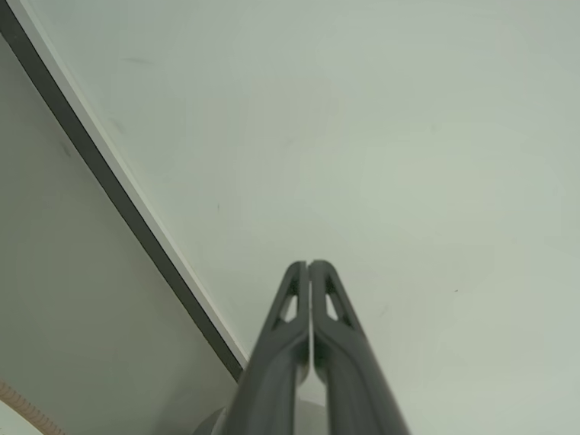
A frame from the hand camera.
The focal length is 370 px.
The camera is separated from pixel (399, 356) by 870 millimetres.
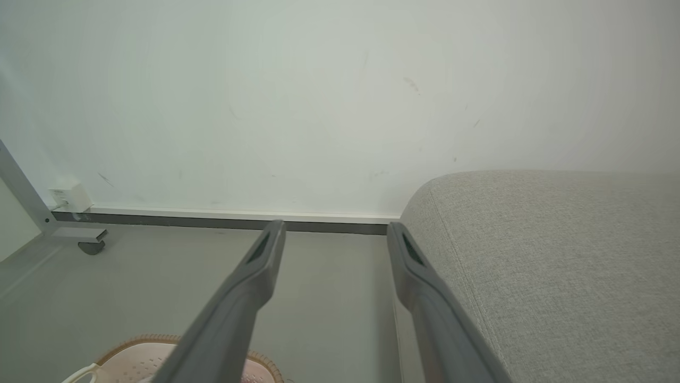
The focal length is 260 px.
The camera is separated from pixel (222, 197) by 793 millimetres.
